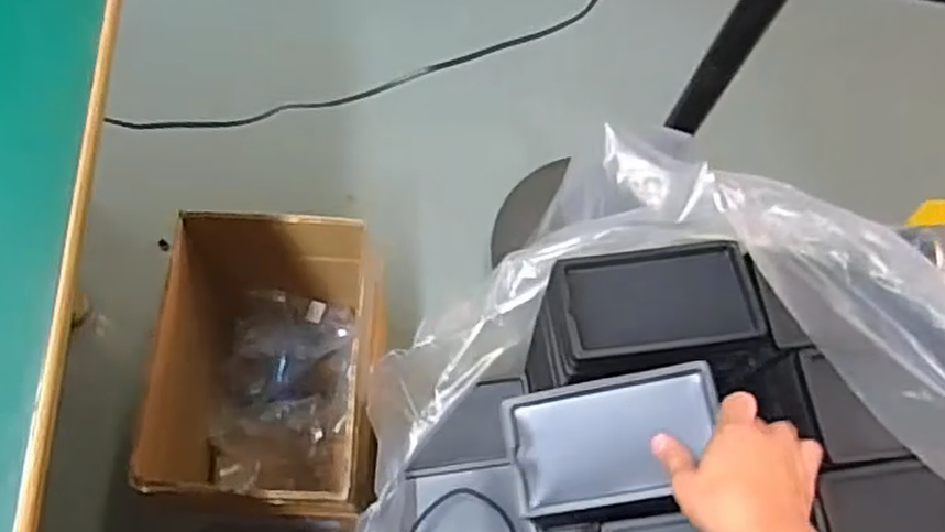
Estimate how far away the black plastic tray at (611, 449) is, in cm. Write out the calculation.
Edges: (508, 449), (717, 410)
Actual size ≈ 16.1 cm
Size in pixels = √((717 - 508)² + (449 - 410)²) = 213 px
Focal length ≈ 800 px
Depth = focal length · actual size / size in pixels = 800 · 16.1 / 213 = 60.5 cm
